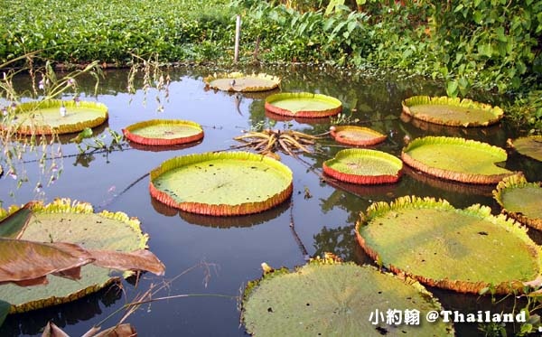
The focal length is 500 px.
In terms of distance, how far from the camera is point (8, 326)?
88.9 inches

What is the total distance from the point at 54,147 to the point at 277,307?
2759 mm

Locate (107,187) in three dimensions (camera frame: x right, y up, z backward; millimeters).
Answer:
(-1185, -138, -3646)

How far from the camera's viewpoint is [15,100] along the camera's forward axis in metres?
1.69

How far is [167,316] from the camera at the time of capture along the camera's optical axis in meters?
2.38

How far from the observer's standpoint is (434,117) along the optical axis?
5.43m

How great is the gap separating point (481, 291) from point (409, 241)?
1.71 ft

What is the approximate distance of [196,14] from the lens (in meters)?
9.40

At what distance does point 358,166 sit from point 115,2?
29.9ft

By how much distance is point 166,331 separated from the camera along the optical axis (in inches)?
89.7

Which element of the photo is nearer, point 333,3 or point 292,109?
point 333,3

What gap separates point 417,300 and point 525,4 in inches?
104

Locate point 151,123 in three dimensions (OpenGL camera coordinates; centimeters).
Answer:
(-114, 43, -479)

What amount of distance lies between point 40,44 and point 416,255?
575 cm

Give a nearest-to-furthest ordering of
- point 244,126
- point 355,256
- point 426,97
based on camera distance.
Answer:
point 355,256 → point 244,126 → point 426,97

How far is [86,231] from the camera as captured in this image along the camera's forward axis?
2.89 m

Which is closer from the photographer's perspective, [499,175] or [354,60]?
[499,175]

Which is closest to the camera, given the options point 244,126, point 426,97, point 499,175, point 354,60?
point 499,175

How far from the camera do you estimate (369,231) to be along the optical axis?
3053 mm

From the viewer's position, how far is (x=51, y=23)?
7.62 metres

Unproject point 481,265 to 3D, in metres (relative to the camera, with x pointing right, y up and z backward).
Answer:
(1.14, -0.53, -2.73)

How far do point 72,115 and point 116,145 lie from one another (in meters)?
0.88

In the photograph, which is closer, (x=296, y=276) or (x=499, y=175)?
(x=296, y=276)
